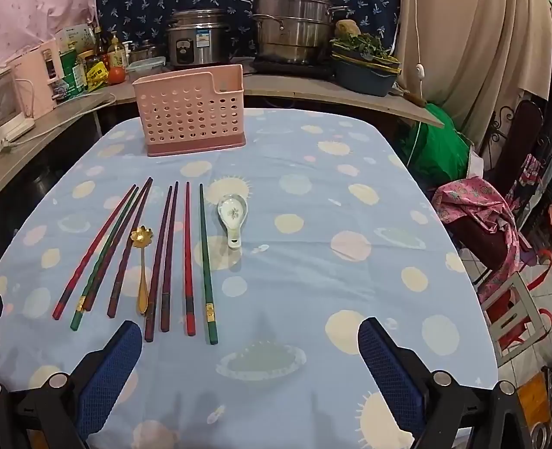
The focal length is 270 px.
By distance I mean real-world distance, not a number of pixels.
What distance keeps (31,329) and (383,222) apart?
0.461m

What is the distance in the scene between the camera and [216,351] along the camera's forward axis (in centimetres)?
20.9

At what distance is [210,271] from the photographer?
0.273 m

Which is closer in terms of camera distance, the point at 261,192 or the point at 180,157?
the point at 261,192

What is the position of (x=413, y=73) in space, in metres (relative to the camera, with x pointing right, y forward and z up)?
(0.634, 0.964, 0.691)

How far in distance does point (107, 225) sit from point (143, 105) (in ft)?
0.727

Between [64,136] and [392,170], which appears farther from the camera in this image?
[64,136]

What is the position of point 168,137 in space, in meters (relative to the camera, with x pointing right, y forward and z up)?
(-0.188, 0.437, 0.159)

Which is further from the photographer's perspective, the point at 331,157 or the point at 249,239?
the point at 331,157

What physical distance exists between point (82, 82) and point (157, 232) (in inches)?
35.62

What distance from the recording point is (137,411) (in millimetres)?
158

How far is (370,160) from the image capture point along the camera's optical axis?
1.557 feet

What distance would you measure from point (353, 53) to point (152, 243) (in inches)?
30.50

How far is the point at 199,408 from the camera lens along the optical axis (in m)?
0.170

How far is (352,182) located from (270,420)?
0.346m

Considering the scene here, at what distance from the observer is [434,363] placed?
20.3 centimetres

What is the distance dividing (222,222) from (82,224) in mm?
211

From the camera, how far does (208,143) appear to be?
0.460 meters

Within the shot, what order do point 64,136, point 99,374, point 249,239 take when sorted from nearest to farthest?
point 99,374 < point 249,239 < point 64,136

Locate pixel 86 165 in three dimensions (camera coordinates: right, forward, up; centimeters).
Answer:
(-37.8, 43.7, 13.1)

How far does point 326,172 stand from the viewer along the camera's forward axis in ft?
1.386

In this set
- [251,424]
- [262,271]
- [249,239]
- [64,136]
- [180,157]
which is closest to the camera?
[251,424]

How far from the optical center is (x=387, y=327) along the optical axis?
233 mm
